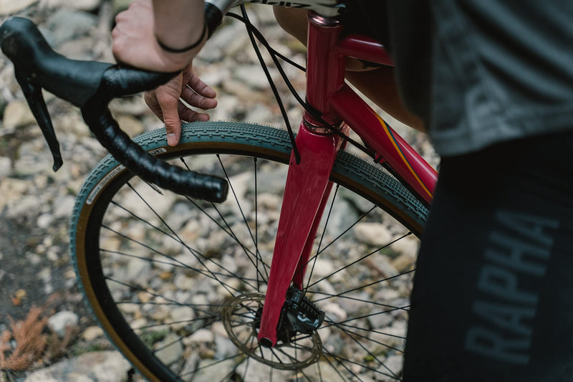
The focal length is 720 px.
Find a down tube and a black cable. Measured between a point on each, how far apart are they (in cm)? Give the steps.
Down tube: pixel (386, 142), depth ≈ 89.4 cm
Black cable: pixel (272, 85), depth ≈ 91.3 cm
Difference across the image ≈ 16.0 cm
Depth difference = 91.3 − 89.4 = 1.9 cm
Distance = √(difference across the image² + depth difference²) = √(16.0² + 1.9²) = 16.1 cm
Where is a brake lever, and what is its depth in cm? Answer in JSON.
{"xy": [41, 117], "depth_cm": 82.2}
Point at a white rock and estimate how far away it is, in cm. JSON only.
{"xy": [372, 234], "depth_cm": 158.0}
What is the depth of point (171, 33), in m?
0.751
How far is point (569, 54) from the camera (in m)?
0.652
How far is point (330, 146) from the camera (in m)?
0.912
